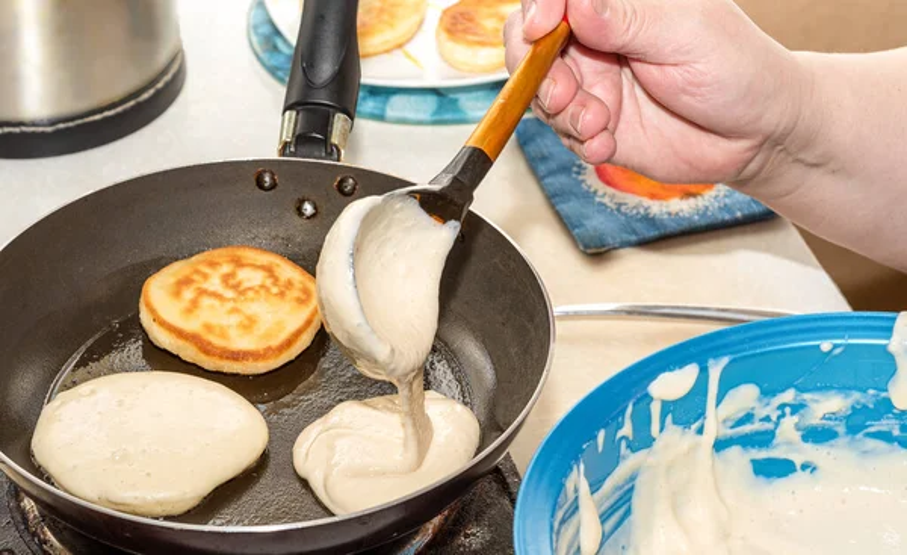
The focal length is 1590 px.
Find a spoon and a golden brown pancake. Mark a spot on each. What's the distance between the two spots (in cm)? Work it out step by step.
Spoon: pixel (413, 244), depth ≈ 70.4 cm
Golden brown pancake: pixel (232, 310), depth ≈ 79.5 cm
Offset across the image ≈ 9.8 cm
Depth offset = 79.5 - 70.4 = 9.1 cm
Total distance = sqrt(offset across the image^2 + depth offset^2) = sqrt(9.8^2 + 9.1^2) = 13.4 cm
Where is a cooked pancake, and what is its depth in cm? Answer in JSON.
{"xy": [147, 442], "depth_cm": 71.7}
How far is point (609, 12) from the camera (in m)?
0.753
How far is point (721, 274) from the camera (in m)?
0.871
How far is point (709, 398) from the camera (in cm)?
66.7
